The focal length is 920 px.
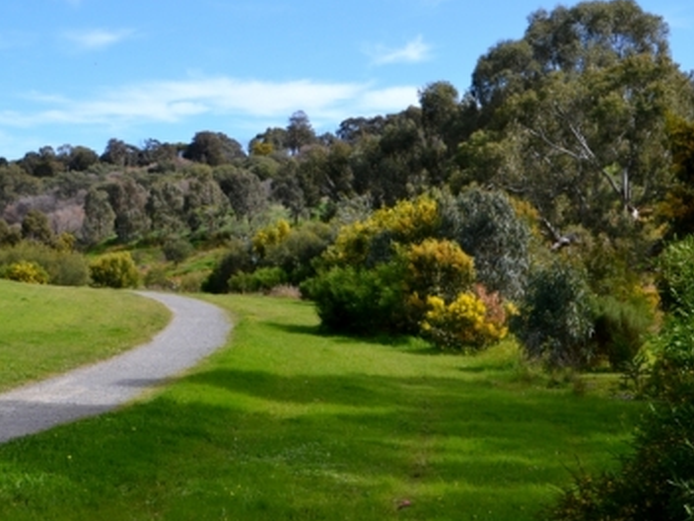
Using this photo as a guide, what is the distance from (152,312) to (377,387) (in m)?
16.1

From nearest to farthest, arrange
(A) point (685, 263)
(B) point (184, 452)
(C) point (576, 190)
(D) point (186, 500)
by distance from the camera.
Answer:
1. (A) point (685, 263)
2. (D) point (186, 500)
3. (B) point (184, 452)
4. (C) point (576, 190)

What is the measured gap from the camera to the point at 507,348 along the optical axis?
2457 centimetres

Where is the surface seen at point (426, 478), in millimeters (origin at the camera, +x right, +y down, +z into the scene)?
(884, 2433, 10311)

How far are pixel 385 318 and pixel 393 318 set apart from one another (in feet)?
0.81

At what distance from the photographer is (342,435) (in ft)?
40.6

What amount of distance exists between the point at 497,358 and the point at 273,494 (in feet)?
49.0

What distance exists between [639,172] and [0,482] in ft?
122

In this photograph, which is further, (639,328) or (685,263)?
(639,328)

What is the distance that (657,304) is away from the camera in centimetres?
2226

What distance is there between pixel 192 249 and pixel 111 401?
59.5 meters

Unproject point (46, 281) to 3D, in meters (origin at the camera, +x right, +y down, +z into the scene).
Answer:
(-18.30, 1.25, 54.56)

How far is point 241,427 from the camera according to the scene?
41.7 feet

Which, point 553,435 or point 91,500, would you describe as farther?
point 553,435

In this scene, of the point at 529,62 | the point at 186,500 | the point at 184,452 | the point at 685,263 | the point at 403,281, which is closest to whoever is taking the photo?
the point at 685,263

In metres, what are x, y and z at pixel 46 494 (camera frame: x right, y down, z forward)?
(-2.79, 2.17, 8.27)

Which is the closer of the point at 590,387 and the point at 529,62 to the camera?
the point at 590,387

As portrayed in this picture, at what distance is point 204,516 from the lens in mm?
8100

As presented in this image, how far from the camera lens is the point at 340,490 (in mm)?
9406

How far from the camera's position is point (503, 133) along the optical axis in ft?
151

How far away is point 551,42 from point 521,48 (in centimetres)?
179

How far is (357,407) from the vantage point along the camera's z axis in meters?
14.9

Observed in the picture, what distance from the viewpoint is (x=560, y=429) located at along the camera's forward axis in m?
13.9
